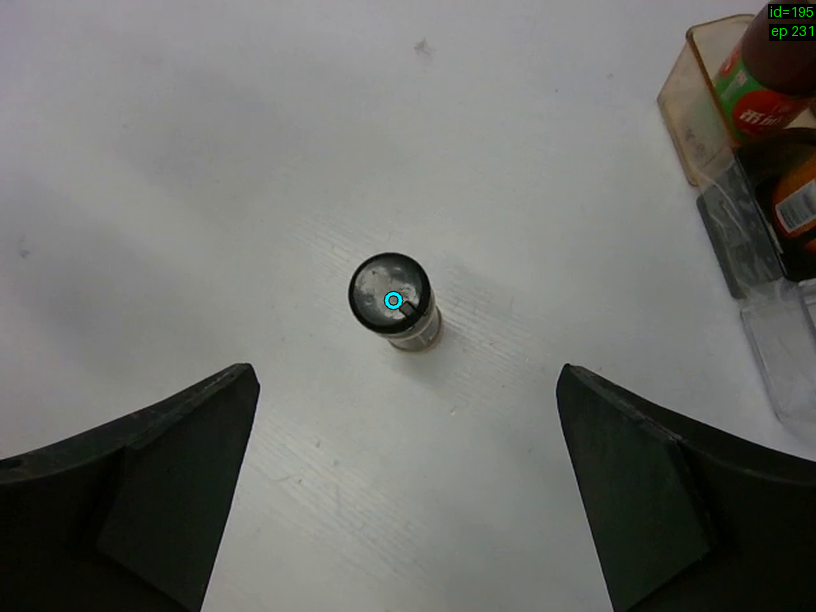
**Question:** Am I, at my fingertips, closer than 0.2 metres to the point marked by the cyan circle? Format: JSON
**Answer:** {"estimate": true}

